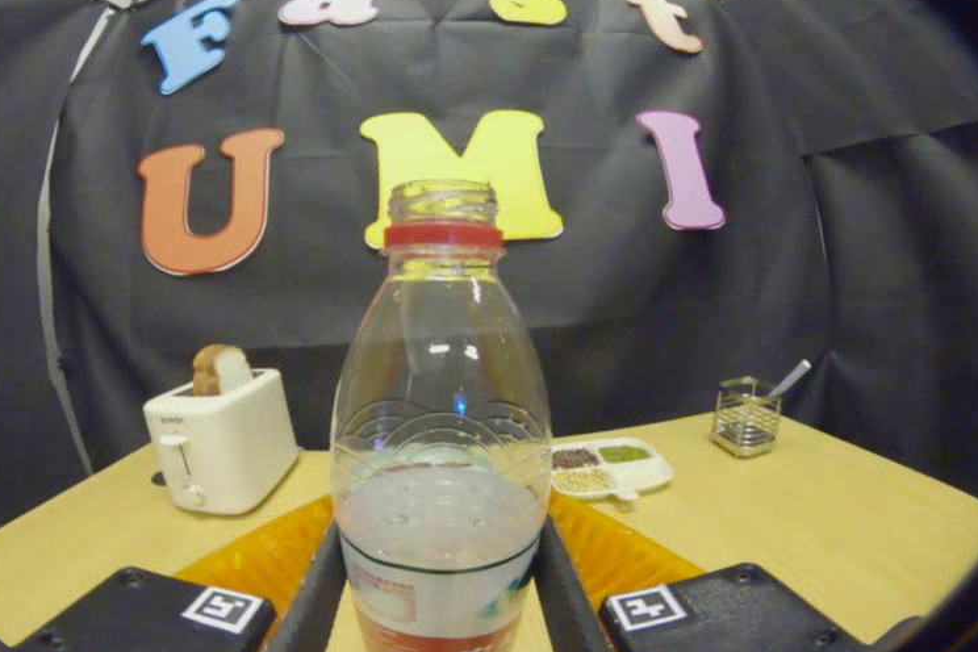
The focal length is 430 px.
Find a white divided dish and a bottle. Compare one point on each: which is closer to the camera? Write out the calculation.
White divided dish: pixel (638, 476), depth ~ 45.0 cm
Bottle: pixel (439, 413), depth ~ 9.5 cm
Compare the depths: 9.5 < 45.0
Closer: bottle
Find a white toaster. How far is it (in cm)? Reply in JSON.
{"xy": [222, 437], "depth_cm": 42.1}
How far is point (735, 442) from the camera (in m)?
0.472
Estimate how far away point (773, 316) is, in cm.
73.6
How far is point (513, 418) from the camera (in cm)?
10.0
